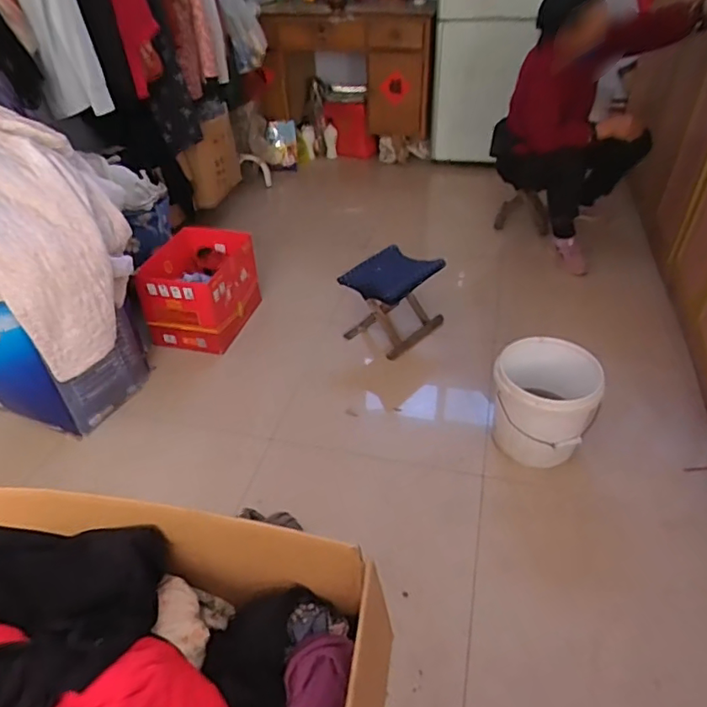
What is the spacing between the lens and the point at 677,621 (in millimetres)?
1092

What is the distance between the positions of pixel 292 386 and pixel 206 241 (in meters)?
0.596

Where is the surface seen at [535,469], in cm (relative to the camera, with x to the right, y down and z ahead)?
(45.3, 28.8, 135.7)

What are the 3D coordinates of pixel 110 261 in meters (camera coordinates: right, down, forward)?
(-0.616, -0.234, 1.385)

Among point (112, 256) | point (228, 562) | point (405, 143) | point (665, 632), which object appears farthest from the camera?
point (405, 143)

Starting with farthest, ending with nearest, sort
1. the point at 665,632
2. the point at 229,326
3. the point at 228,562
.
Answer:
the point at 229,326 > the point at 665,632 > the point at 228,562

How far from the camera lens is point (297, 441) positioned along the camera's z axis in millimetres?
1512

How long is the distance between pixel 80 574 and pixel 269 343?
1.260 meters

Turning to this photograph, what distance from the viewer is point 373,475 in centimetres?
140.1

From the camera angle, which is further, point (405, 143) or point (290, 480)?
point (405, 143)

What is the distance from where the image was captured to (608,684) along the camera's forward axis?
1.026 metres

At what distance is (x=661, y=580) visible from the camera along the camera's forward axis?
3.825 feet

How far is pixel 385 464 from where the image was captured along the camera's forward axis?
143.1 cm

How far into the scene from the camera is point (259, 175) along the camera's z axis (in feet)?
8.486

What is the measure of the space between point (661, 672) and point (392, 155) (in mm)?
2427

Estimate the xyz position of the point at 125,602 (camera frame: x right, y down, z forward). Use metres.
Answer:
(-0.213, 0.233, 0.510)

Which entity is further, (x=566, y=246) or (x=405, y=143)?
(x=405, y=143)

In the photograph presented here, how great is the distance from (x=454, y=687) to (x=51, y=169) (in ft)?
4.733

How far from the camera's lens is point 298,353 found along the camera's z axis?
1.758 m

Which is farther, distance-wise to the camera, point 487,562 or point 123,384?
point 123,384

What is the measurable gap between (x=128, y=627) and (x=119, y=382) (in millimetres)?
1170

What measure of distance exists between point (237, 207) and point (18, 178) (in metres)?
1.359

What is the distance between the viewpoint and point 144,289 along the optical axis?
163.8 centimetres
